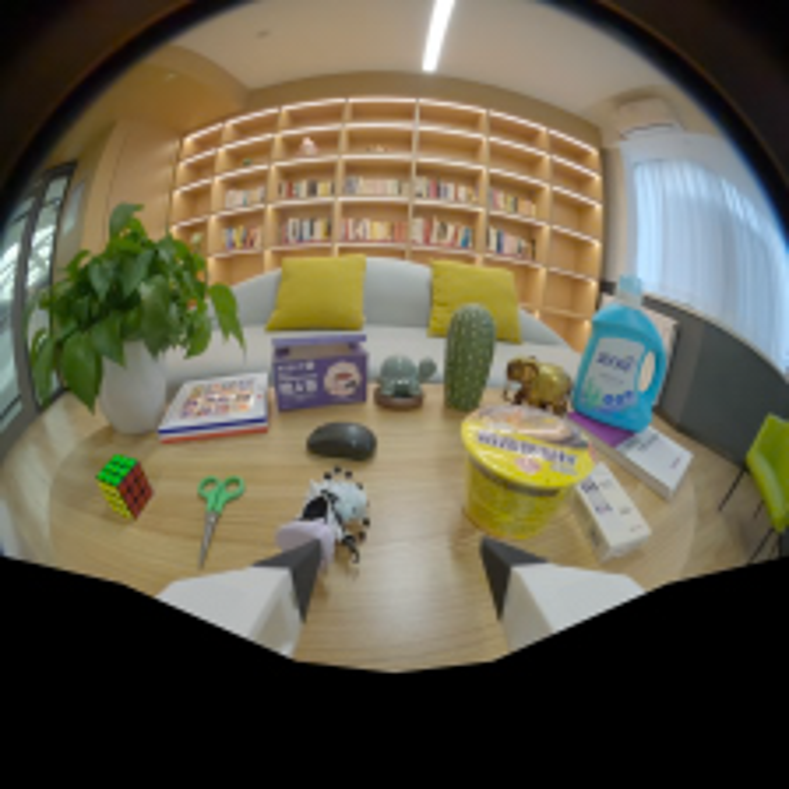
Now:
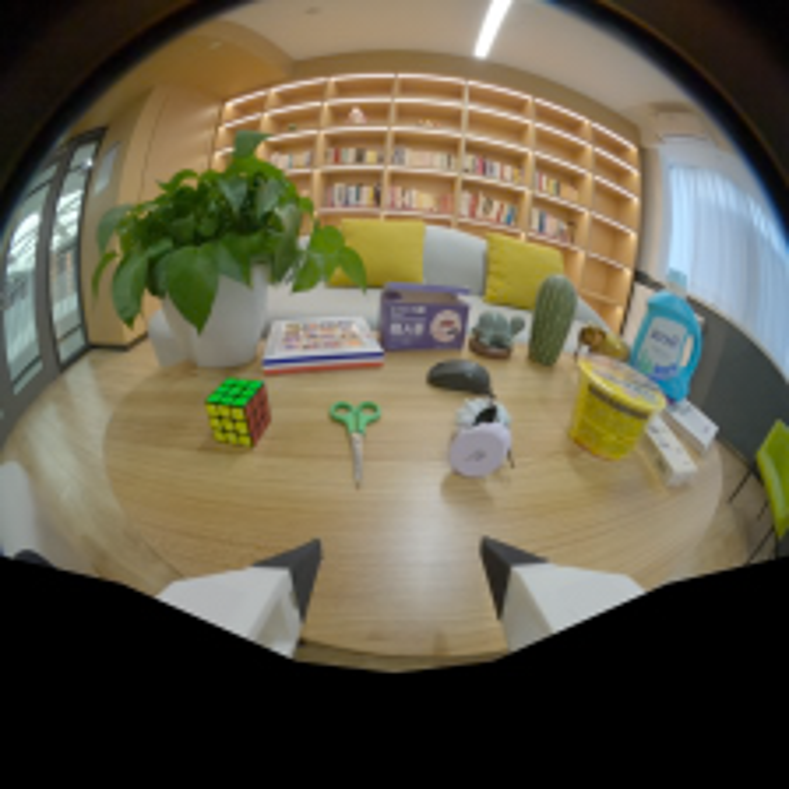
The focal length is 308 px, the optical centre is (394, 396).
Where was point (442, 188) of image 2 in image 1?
[395, 215]
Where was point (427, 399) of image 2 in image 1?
[300, 470]
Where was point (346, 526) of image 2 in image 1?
hidden
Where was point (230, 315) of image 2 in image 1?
[126, 388]
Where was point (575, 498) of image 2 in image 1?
[443, 598]
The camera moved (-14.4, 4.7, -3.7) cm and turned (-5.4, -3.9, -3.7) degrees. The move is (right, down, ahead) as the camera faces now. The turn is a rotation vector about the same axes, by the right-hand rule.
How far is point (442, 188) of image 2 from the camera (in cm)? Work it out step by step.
Match in image 1: (395, 215)
Lens distortion: too large to triangulate
Depth: about 217.2 cm
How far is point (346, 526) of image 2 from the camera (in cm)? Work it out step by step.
Match in image 1: hidden, so can't triangulate
Depth: about 23.8 cm
